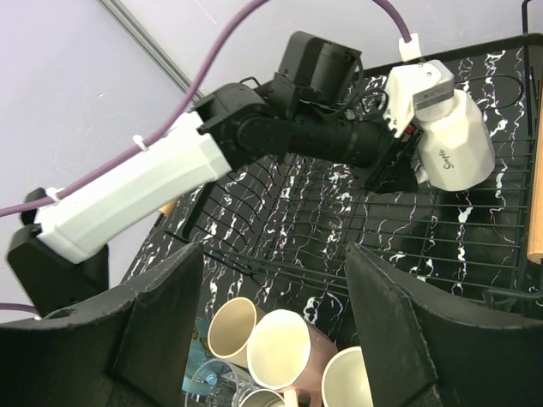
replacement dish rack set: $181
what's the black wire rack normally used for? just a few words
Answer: drying washed dishes
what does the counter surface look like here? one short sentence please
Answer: it's a dark, nearly black surface with white marble-like veins.
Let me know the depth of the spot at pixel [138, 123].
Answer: 0.890 meters
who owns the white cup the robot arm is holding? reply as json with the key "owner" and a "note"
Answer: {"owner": null, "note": "can't tell from the photo who owns it"}
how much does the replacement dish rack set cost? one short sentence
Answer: the replacement dish rack set costs $181.
